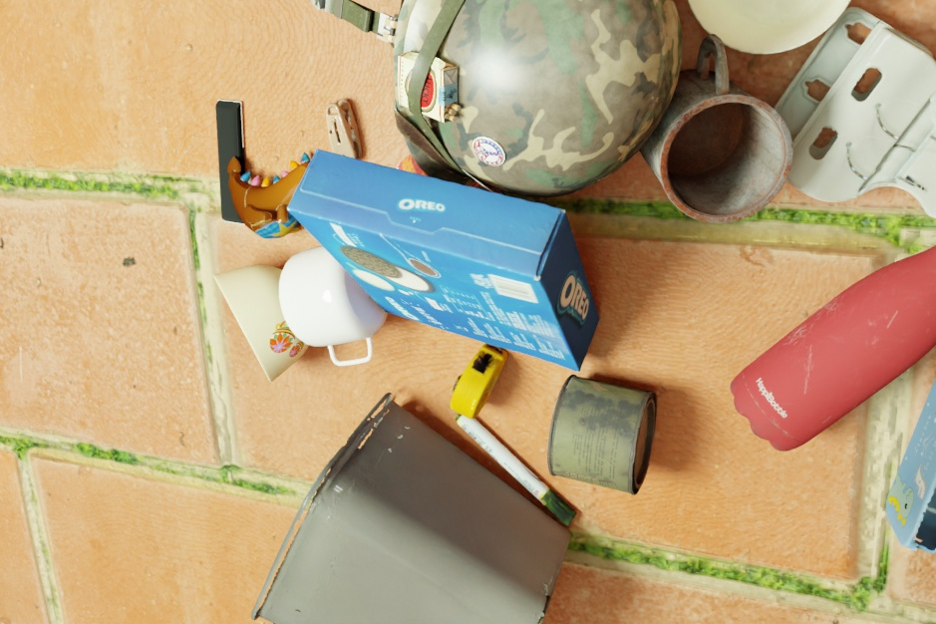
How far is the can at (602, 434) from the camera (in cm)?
78.4
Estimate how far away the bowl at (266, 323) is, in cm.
89.4
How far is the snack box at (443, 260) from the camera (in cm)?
72.7
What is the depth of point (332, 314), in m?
0.819
